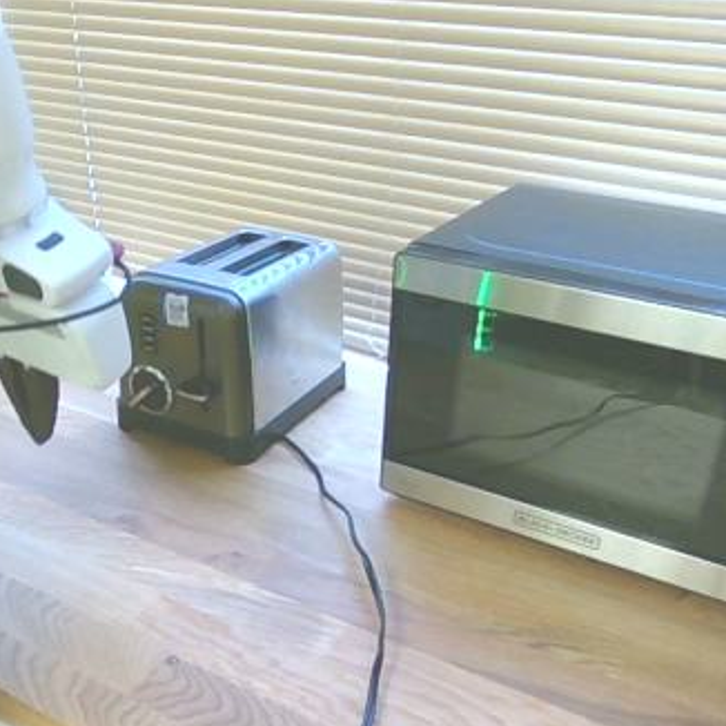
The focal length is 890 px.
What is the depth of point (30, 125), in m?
0.57
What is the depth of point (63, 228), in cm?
60.8
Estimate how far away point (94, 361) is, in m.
0.62
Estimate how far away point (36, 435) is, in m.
0.74
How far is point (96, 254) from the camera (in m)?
0.60
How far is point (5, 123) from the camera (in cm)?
54.5
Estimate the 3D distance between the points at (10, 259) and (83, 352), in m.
0.08
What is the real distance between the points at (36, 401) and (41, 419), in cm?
2.1
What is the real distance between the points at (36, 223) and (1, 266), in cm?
3.9
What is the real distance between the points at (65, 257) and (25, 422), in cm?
19.0
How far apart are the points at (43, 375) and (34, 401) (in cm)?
2.7
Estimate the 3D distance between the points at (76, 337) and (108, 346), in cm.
2.5
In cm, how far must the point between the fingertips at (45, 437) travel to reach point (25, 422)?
2.6
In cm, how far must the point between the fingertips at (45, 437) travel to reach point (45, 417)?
3.3
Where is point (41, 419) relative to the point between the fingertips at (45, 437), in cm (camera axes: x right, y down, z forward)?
0.6, -1.4, -3.2
